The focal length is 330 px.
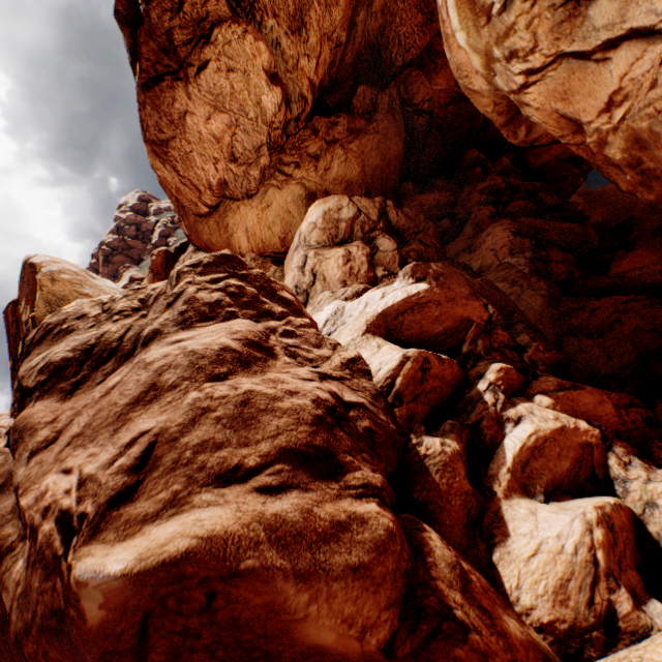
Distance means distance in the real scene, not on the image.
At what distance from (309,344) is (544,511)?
9188 mm

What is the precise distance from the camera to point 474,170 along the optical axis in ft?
120

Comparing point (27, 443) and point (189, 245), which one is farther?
point (189, 245)

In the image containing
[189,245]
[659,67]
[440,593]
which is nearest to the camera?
[440,593]

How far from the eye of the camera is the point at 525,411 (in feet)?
36.8

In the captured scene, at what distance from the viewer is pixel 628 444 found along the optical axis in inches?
424

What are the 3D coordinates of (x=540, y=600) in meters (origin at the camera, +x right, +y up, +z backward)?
(5.28, -6.80, -8.35)

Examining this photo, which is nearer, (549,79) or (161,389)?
(161,389)

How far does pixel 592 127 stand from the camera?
32.8ft

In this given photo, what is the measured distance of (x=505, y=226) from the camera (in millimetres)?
26281

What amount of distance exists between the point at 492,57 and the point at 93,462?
1881cm

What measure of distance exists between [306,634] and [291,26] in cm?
3121

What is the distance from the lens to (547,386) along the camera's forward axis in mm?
11938

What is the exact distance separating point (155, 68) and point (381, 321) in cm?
2630

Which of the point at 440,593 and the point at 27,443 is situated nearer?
the point at 440,593

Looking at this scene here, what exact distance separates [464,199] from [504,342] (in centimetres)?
2538

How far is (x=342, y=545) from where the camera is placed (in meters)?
6.81

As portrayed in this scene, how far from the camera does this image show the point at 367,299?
1459 cm

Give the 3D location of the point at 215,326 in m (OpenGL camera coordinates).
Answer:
(-4.29, 0.17, -12.32)

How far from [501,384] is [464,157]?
33903mm

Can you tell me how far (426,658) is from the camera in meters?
6.36

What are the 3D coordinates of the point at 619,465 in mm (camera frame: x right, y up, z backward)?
(8880, -4161, -10203)

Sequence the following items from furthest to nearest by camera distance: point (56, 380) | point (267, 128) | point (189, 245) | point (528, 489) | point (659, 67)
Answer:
1. point (189, 245)
2. point (267, 128)
3. point (56, 380)
4. point (528, 489)
5. point (659, 67)
